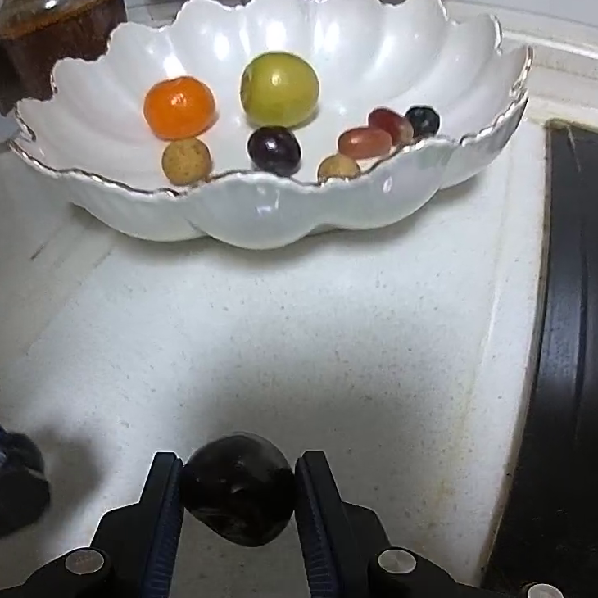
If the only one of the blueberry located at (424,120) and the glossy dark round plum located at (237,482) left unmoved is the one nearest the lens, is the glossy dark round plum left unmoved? yes
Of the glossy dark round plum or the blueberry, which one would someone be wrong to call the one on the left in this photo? the blueberry
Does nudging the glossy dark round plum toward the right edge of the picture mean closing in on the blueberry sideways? yes
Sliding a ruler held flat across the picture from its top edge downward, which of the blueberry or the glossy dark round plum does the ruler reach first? the blueberry
